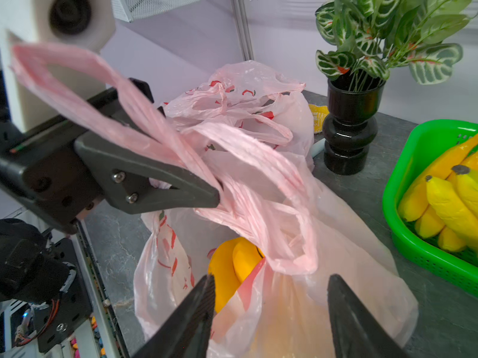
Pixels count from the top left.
Prompt: Sweeping your eyes across from the right edge, would the green basket at pixel (x=434, y=136) be seen before or after the midpoint?
Response: before

Prompt: Suppose the potted plant moved straight down the image without any sideways drift. Would it end up in the right half of the frame?
Response: yes

